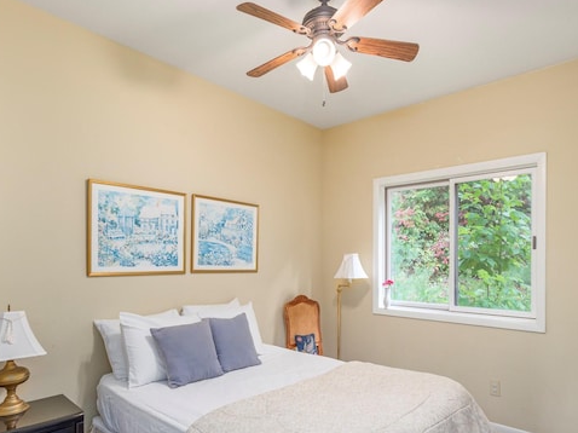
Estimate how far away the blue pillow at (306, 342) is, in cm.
377.4
